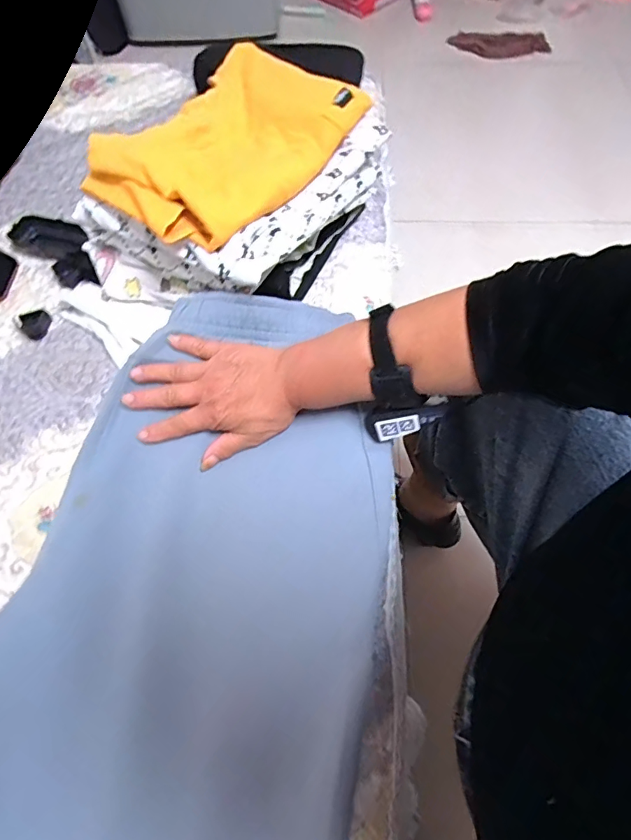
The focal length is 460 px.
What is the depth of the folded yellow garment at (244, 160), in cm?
48.5
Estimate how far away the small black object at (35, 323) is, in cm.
54.9
